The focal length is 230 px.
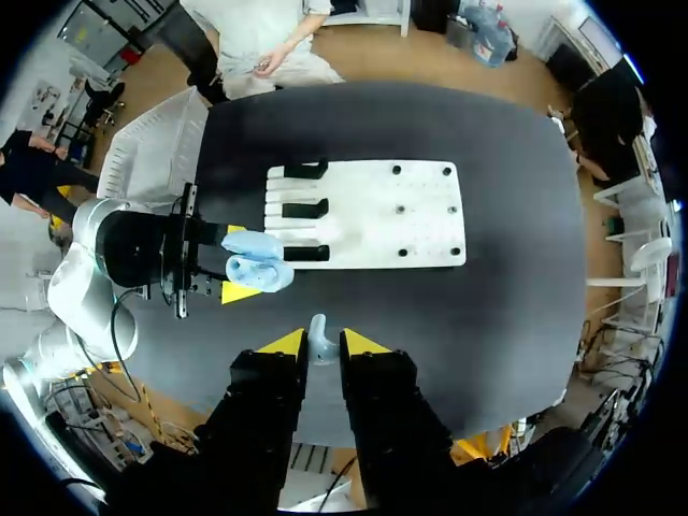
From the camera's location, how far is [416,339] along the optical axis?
0.298 metres

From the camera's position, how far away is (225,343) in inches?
13.27

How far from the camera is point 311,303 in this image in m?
0.322

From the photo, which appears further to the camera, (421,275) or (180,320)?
(180,320)

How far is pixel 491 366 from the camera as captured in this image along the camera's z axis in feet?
0.903

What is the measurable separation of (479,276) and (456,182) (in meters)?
0.148

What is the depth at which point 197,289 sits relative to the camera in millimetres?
185

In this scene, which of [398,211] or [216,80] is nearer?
[398,211]

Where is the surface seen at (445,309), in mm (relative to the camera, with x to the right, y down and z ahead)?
(166, 85, 296)

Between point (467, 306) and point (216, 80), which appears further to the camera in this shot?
point (216, 80)

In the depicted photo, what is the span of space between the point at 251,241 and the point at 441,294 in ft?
0.881

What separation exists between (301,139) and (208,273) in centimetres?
26.7

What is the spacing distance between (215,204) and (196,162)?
114mm

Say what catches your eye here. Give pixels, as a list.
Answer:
- small white earbud (317, 327)

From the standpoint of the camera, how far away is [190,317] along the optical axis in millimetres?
349

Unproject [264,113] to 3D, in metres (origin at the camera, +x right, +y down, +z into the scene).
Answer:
(-0.125, -0.259, 0.359)

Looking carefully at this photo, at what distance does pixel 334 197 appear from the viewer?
1.055ft

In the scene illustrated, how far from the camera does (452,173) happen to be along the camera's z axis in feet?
0.987
